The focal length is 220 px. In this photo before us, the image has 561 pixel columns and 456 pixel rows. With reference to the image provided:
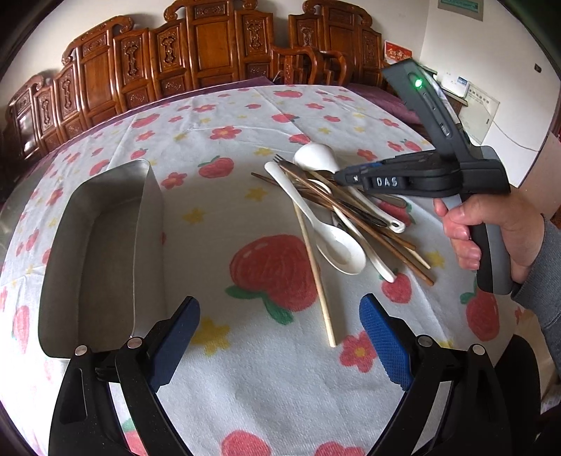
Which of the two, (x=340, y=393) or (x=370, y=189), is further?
(x=370, y=189)

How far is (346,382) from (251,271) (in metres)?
0.121

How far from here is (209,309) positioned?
0.162m

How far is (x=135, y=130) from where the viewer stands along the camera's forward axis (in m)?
0.370

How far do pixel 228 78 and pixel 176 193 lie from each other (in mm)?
1106

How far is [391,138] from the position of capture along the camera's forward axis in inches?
14.29

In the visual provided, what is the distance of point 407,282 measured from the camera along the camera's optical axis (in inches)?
7.11

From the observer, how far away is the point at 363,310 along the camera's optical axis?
10.9 cm

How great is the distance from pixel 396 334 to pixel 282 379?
0.316 ft

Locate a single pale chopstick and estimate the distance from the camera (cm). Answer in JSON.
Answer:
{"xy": [315, 273], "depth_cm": 17.9}

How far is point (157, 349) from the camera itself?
0.067m

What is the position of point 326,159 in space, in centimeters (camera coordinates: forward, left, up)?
(24.6, -5.6, 9.6)

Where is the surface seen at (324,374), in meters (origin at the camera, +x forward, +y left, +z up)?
(0.134, -0.032, -0.100)

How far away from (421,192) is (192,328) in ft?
0.535

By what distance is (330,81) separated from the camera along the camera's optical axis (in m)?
0.744

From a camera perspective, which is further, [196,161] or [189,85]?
[189,85]

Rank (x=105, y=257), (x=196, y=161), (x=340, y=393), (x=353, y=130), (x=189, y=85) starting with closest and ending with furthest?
1. (x=340, y=393)
2. (x=105, y=257)
3. (x=196, y=161)
4. (x=353, y=130)
5. (x=189, y=85)

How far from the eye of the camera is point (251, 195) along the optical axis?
24.0 centimetres

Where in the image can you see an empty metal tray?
[63, 253]
